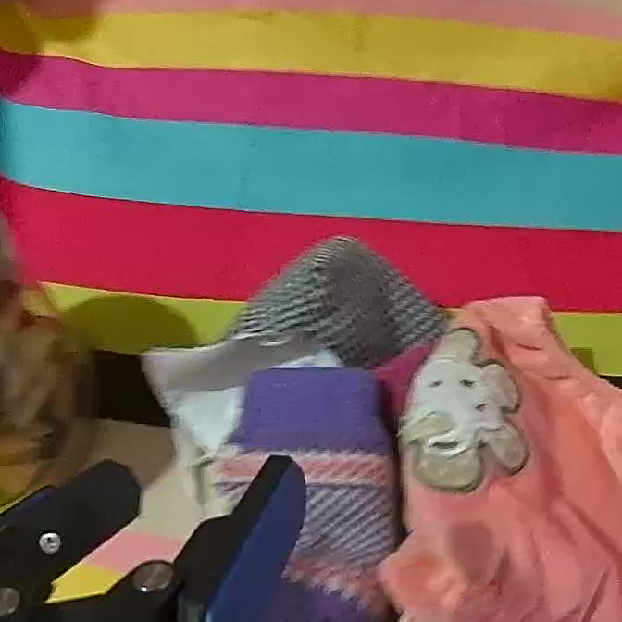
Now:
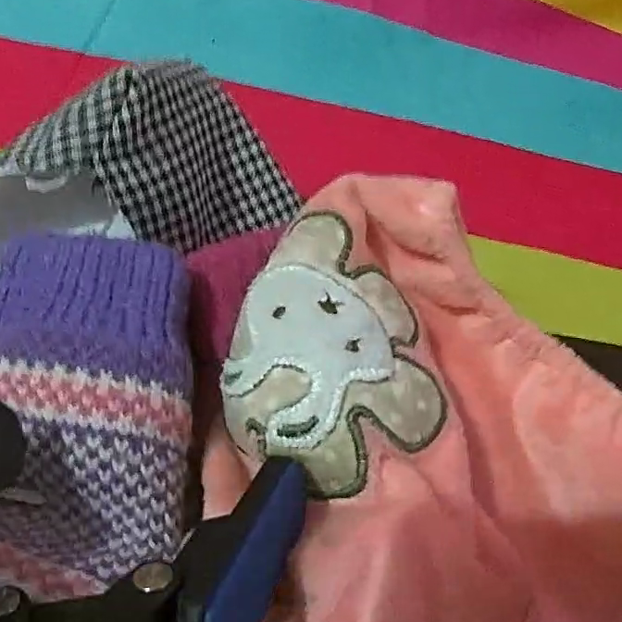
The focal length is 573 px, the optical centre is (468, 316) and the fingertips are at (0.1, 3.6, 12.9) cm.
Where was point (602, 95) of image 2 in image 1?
out of view
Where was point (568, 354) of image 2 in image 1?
out of view
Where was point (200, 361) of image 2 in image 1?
[392, 433]
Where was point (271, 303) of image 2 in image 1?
[429, 383]
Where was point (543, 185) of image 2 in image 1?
[619, 257]
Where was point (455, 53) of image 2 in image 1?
[534, 158]
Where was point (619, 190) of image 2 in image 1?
out of view
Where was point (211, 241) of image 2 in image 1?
[389, 358]
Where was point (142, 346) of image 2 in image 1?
[348, 429]
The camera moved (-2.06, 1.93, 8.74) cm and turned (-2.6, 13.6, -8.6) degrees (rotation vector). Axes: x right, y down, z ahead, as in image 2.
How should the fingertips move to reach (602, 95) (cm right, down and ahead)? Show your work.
In image 1: out of view, so can't triangulate
Depth ~ 30.6 cm
Right of the camera ~ 7.7 cm
Down from the camera ~ -12.7 cm
Offset = (right, down, depth) - fingertips = (7.7, -12.7, 30.6) - (0.1, 3.6, 12.9) = (7.6, -16.3, 17.7) cm
Between the fingers? no
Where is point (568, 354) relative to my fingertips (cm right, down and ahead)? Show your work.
In image 1: out of view, so can't triangulate
Depth ~ 15.4 cm
Right of the camera = (x - centre x) * depth / focal length = (568 - 468) * 15.4 / 573 = 2.7 cm
Down from the camera = (y - centre y) * depth / focal length = (354 - 316) * 15.4 / 573 = 1.0 cm
Offset = (right, down, depth) - fingertips = (2.7, 1.0, 15.4) - (0.1, 3.6, 12.9) = (2.6, -2.6, 2.5) cm
Between the fingers? no
